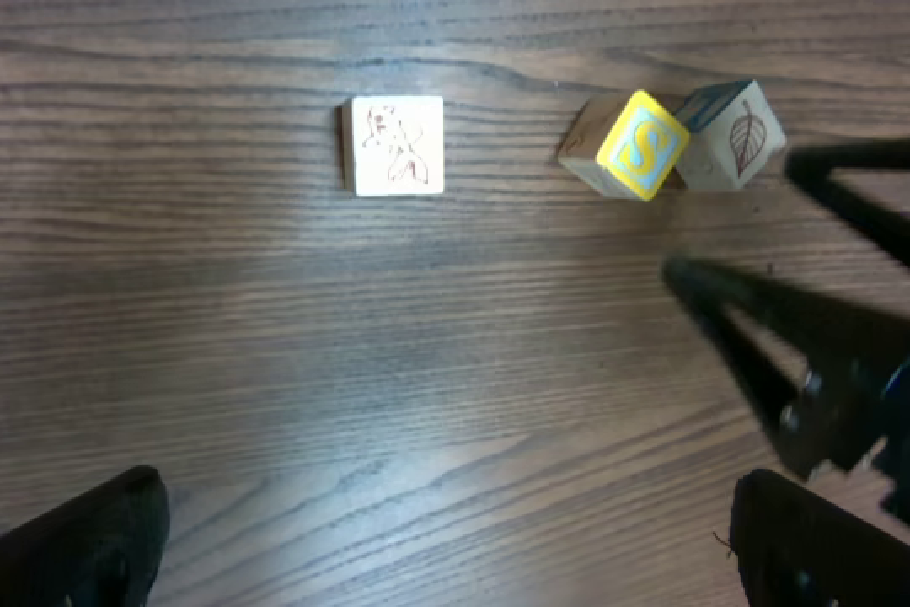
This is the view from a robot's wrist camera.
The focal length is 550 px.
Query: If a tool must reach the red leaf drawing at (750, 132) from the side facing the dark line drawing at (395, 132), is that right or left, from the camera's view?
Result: left
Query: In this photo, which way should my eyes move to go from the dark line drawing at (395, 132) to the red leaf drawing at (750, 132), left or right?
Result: right
